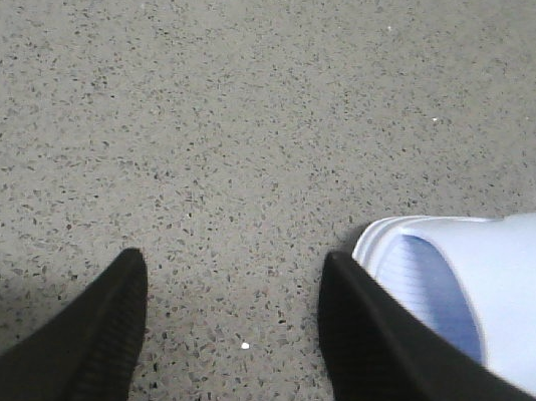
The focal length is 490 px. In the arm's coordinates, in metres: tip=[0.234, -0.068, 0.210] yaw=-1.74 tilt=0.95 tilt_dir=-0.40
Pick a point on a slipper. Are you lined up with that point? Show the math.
Slipper: pixel (479, 295)
Where the gripper would land if lowered straight down: (147, 351)
Error right in the image: about 0.130 m
Error up in the image: about 0.025 m
Image right, in the arm's axes = (cos(yaw), sin(yaw)) = (cos(-1.74), sin(-1.74)) = (-0.168, -0.986)
Image up, in the arm's axes = (-sin(yaw), cos(yaw)) = (0.986, -0.168)
Move = error right * image right + error up * image up = 0.130 * (-0.168, -0.986) + 0.025 * (0.986, -0.168) = (0.003, -0.132) m
Goal = tip + move = (0.234, -0.068) + (0.003, -0.132) = (0.237, -0.200) m
Length of the move = sqrt(0.003^2 + (-0.132)^2) = 0.132 m
Lined up (within 0.02 m)? 0.132 >= 0.02, so no
